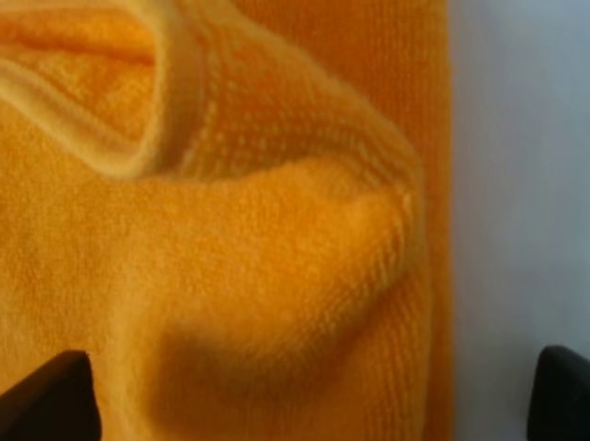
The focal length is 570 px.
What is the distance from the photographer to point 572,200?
120 millimetres

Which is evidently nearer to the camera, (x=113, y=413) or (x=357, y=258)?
(x=357, y=258)

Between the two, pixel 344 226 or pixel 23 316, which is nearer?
pixel 344 226

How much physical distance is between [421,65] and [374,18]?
0.014m

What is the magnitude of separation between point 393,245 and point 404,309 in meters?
0.016

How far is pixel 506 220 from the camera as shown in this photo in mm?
125

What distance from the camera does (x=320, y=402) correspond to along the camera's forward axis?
11.6cm

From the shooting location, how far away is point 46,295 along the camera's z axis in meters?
0.153

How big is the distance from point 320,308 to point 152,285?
47 millimetres

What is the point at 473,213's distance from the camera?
126 millimetres

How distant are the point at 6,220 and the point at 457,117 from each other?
0.390 feet

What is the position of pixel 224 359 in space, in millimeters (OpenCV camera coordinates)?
(-15, 29, 120)

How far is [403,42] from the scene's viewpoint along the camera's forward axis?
0.382 feet

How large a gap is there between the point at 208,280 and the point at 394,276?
4.2 centimetres

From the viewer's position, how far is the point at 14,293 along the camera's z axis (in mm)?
156

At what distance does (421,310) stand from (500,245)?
1.15 inches

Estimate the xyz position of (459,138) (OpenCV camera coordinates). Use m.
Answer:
(0.036, -0.018, 0.125)

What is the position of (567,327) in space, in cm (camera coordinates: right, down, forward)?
(5.8, 2.3, 12.3)

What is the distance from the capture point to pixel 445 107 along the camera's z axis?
0.119m

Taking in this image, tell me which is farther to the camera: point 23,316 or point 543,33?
point 23,316

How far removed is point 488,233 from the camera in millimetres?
126
